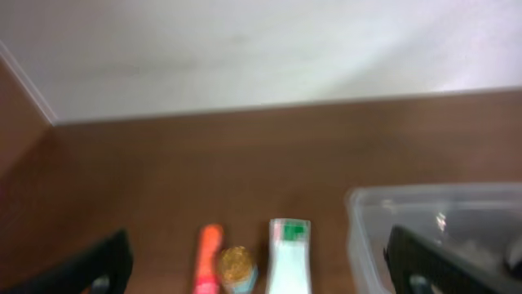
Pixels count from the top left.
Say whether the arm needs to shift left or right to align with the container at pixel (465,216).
right
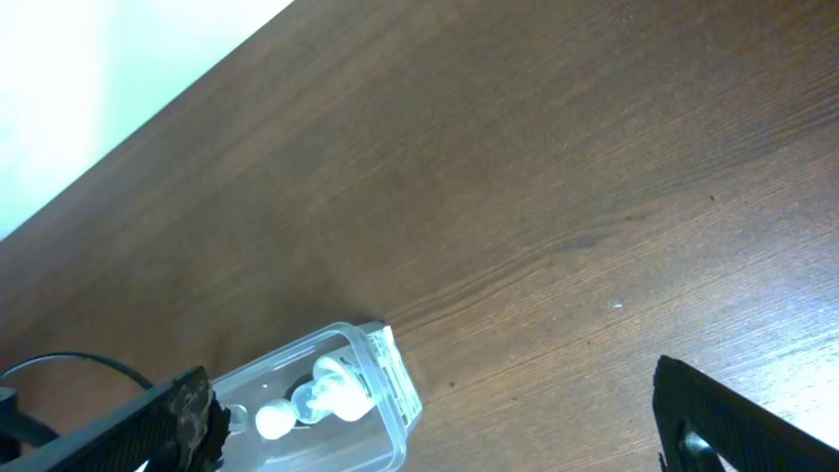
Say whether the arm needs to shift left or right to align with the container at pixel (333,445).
left
